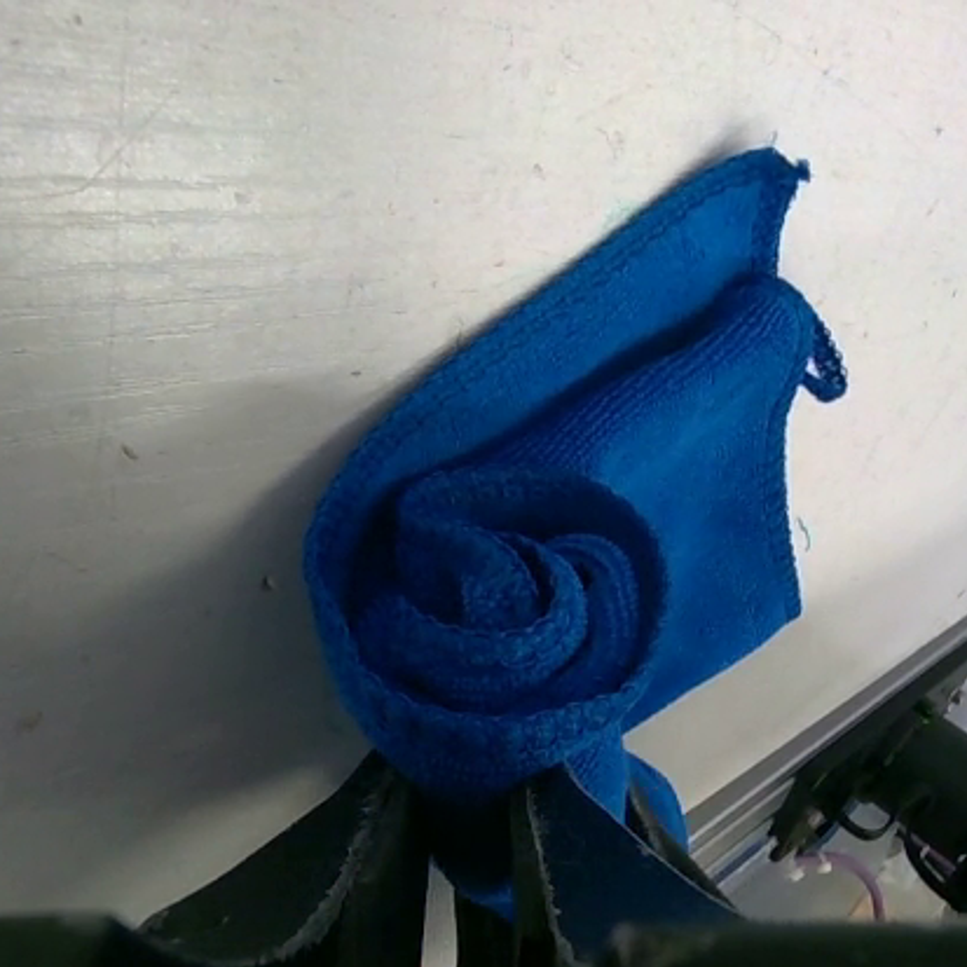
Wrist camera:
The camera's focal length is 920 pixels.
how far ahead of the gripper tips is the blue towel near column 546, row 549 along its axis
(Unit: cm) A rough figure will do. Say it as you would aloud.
one centimetre
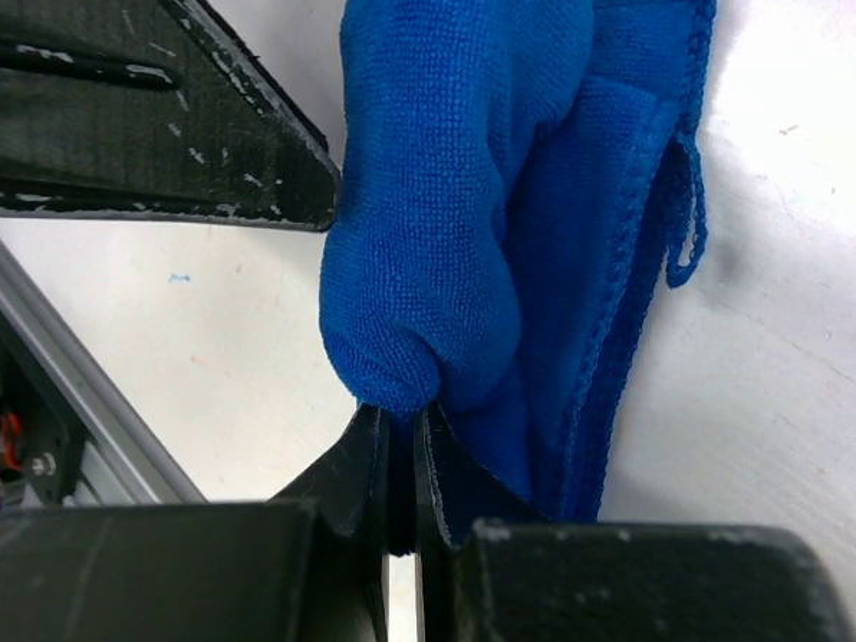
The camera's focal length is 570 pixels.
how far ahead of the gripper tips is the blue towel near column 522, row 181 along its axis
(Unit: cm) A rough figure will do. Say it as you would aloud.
four centimetres
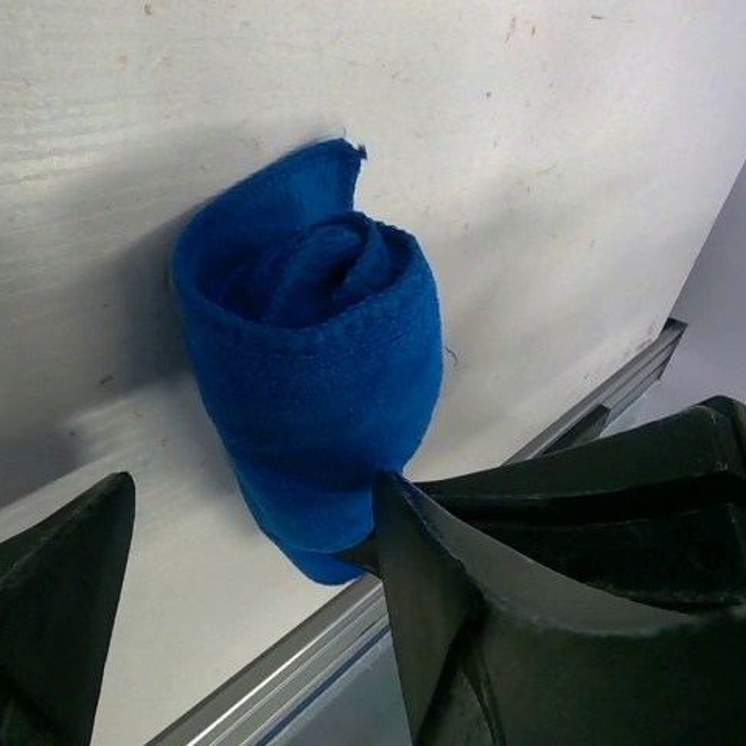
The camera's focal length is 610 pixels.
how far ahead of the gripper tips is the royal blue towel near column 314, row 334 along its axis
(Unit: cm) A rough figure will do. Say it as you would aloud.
one centimetre
